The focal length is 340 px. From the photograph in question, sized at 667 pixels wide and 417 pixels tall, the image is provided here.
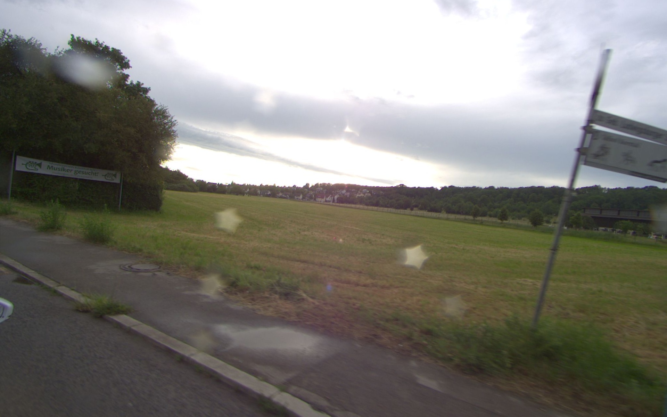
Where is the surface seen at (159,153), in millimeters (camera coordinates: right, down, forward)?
(-10803, -3846, 21123)

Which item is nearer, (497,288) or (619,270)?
(497,288)

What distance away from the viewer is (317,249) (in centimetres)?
1170

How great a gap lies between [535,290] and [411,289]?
3.51 metres

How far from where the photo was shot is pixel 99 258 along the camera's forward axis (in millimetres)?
6835

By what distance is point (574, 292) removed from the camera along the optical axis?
8.68 m

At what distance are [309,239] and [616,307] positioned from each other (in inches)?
495

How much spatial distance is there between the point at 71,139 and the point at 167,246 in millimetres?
12924

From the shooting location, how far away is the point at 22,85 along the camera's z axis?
15.5m

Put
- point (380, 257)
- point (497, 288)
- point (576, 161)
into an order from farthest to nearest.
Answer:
point (380, 257) > point (497, 288) > point (576, 161)

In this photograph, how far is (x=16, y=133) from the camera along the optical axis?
16022 mm

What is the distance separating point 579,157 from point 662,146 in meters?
1.04

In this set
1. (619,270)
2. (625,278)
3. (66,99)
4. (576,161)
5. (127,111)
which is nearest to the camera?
(576,161)

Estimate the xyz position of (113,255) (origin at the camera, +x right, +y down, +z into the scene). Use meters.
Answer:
(-4.71, 0.77, 7.27)

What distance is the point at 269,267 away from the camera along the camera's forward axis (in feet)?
25.4

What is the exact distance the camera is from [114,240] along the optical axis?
835 cm

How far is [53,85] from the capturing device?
1588cm

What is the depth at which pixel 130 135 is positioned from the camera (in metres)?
19.1

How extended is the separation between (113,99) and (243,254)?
16569 millimetres

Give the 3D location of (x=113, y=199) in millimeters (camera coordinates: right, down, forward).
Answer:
(-13585, -1093, 21056)

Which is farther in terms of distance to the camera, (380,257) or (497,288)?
(380,257)

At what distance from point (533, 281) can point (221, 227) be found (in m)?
15.0
